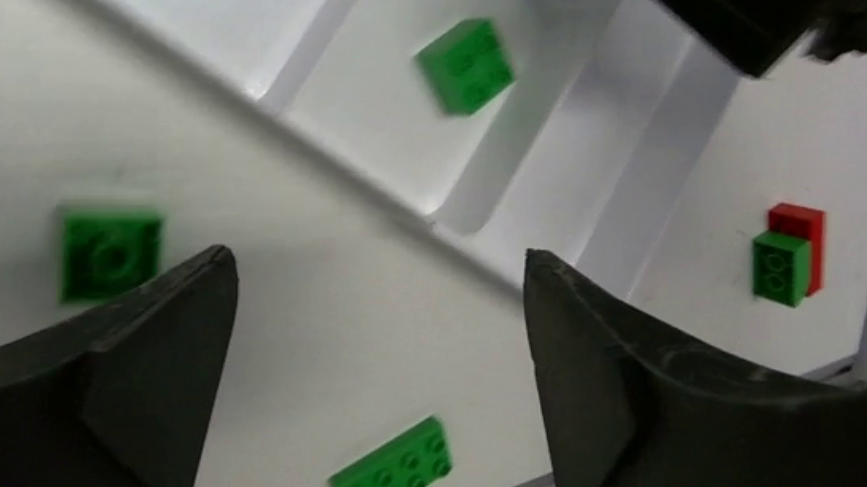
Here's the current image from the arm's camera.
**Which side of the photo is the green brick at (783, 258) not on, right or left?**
left

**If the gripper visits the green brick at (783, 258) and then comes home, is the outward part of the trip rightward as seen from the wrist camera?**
yes

